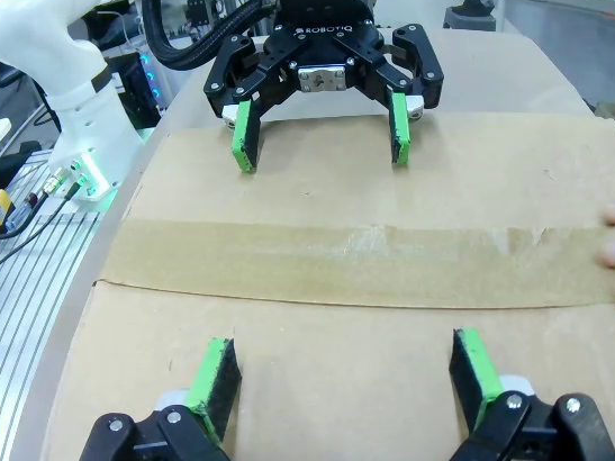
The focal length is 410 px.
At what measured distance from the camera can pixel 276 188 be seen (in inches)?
8.86

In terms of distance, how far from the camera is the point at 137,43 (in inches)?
74.65

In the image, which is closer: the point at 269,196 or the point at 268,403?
the point at 268,403

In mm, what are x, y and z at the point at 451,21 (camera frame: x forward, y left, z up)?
(1887, -760, 1118)

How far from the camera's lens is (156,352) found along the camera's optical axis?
0.512ft

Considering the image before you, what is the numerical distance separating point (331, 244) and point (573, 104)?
46.7 cm

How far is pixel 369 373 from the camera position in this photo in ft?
0.46

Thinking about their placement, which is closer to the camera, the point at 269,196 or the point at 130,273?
the point at 130,273

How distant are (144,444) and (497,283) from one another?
145mm

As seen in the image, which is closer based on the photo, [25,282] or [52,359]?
[52,359]

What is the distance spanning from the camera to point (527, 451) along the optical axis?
0.273ft

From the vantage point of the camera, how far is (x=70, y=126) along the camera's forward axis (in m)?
0.56

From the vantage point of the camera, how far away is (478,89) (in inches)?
19.11

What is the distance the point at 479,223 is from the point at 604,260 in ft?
0.24

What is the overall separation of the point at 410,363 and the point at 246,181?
0.14m

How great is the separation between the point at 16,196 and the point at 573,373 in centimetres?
93.9

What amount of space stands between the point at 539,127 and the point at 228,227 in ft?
0.71

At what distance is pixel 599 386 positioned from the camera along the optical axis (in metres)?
0.12

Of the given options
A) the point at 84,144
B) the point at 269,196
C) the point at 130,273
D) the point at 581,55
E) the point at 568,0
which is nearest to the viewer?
the point at 130,273

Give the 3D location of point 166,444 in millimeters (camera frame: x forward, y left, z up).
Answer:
(95, 38, -57)

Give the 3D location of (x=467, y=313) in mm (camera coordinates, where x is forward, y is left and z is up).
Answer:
(152, -64, -33)

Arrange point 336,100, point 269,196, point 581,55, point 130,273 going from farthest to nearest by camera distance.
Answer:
point 581,55 → point 336,100 → point 269,196 → point 130,273

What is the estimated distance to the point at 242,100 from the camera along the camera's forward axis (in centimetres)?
24.1
